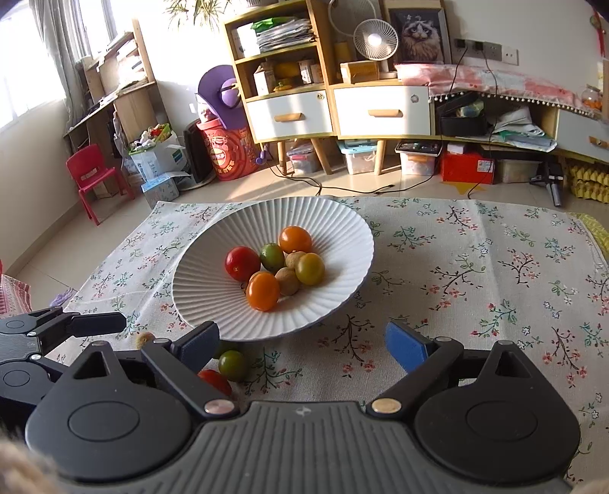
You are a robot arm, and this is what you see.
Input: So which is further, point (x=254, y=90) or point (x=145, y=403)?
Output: Point (x=254, y=90).
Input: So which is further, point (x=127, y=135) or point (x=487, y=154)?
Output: Point (x=127, y=135).
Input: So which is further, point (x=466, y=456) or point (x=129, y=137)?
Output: Point (x=129, y=137).
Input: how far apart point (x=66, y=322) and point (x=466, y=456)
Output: Around 0.249 m.
